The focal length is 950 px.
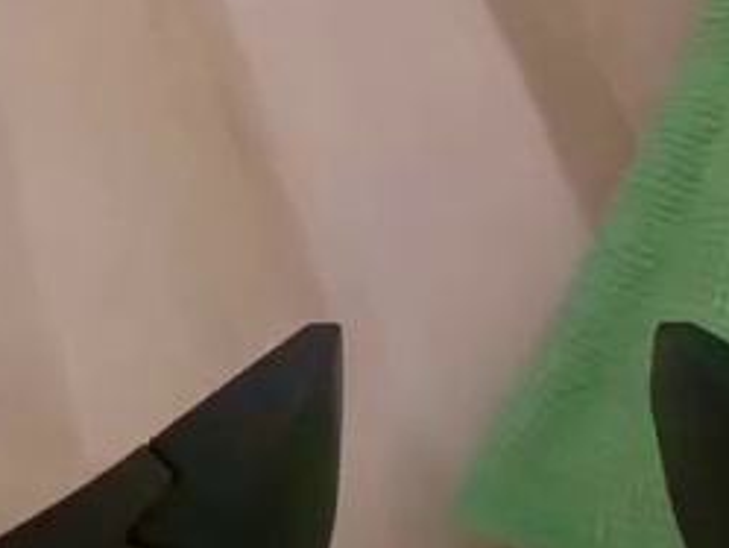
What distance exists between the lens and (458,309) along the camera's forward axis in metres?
0.16

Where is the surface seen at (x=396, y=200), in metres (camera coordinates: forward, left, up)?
(0.165, -0.006, 0.013)

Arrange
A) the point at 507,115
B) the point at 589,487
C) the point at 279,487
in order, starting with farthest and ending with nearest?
the point at 507,115
the point at 589,487
the point at 279,487

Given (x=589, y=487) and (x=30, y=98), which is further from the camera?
(x=30, y=98)

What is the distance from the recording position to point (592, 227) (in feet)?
0.52

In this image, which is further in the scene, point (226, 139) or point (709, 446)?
point (226, 139)

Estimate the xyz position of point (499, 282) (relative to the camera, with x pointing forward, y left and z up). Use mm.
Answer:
(158, -23, -1)

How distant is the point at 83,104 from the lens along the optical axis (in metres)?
0.18

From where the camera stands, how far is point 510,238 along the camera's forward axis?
0.524 feet

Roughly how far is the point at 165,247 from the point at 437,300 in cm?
4.9

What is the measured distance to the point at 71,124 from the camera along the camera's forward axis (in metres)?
0.18

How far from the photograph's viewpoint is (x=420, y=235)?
0.534ft

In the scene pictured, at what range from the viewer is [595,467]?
140 millimetres

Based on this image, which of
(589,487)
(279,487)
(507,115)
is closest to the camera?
(279,487)

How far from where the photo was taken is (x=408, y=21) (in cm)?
17.4

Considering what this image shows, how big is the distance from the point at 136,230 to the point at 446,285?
0.06m

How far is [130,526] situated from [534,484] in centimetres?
9.1

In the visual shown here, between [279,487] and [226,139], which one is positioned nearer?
[279,487]

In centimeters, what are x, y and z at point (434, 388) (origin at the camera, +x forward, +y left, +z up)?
(15.6, -1.2, -1.8)

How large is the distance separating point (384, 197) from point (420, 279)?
1.6 cm

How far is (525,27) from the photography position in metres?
0.17

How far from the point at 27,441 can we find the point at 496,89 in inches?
3.94

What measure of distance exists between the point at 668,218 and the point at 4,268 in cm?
11.6
